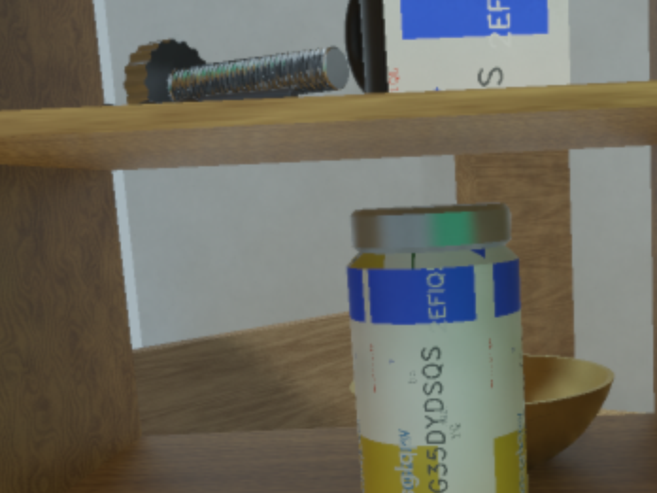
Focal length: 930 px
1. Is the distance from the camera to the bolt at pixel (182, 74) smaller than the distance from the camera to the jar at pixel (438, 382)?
No.
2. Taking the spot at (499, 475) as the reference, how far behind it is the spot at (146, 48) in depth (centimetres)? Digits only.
7.9
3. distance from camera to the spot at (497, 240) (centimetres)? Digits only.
32.2
